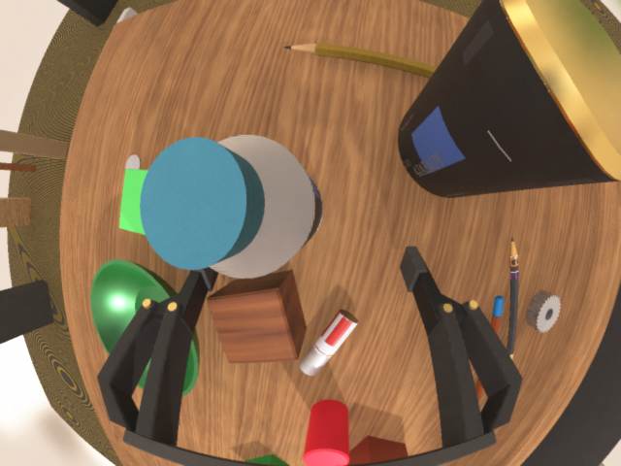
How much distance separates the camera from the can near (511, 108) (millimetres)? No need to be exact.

39

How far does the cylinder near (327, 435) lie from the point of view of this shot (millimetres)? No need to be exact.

121

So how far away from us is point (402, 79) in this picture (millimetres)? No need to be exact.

136

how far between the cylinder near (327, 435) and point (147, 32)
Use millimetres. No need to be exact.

385

